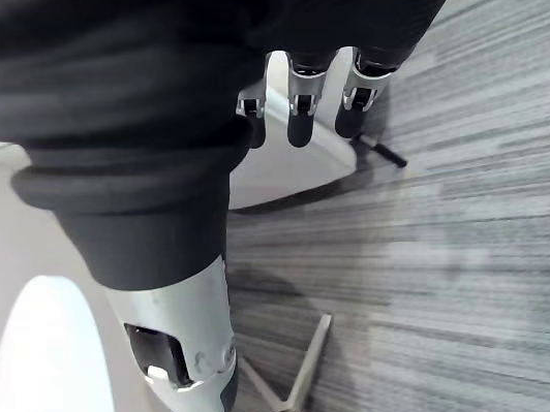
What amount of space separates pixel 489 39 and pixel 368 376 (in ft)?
2.41

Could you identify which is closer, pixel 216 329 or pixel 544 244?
pixel 216 329

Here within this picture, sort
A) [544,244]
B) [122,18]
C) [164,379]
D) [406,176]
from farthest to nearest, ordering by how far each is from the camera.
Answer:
1. [406,176]
2. [544,244]
3. [164,379]
4. [122,18]

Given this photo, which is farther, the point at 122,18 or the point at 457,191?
the point at 457,191

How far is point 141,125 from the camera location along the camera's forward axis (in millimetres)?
50

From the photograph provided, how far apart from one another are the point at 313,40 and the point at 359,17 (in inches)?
0.52

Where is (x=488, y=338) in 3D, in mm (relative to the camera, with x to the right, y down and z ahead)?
(372, 231, 570)

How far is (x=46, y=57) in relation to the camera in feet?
0.15

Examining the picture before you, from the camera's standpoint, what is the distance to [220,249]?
0.08m

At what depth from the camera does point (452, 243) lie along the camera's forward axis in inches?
24.93

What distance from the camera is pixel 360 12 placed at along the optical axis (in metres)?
0.08

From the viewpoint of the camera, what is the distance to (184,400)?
79mm

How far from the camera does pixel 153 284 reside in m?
0.06

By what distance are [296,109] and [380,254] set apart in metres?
0.62

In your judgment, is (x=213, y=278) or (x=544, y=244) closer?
(x=213, y=278)

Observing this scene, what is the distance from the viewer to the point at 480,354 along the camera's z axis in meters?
0.57

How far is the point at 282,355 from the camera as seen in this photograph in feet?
2.80

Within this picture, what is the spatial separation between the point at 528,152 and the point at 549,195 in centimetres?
8.3

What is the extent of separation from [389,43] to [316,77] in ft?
0.17

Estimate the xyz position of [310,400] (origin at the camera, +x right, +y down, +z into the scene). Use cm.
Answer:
(8.5, 46.9, 76.1)

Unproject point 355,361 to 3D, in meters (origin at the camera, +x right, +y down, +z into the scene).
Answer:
(0.178, 0.350, 0.713)

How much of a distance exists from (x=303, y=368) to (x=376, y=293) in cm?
25.2

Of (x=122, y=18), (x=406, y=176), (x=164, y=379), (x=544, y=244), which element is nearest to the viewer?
(x=122, y=18)
